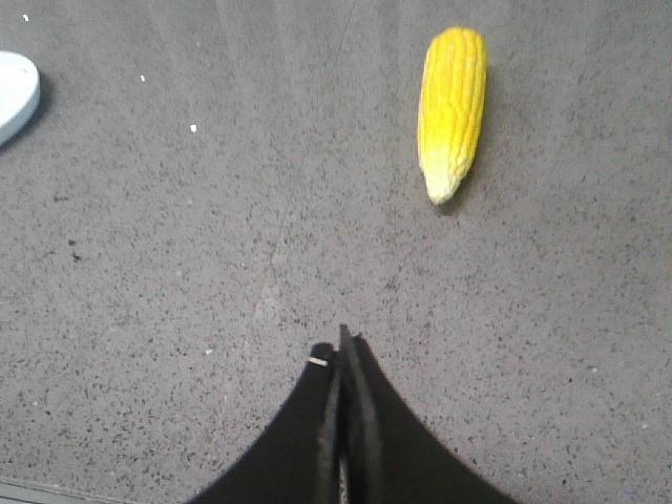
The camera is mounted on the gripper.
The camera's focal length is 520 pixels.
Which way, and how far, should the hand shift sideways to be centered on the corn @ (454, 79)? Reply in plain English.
Looks like 8.7 centimeters right.

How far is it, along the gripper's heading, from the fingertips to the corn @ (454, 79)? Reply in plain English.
Still 31.8 centimeters.

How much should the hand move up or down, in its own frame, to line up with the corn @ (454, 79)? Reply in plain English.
Move 4.7 centimeters up.

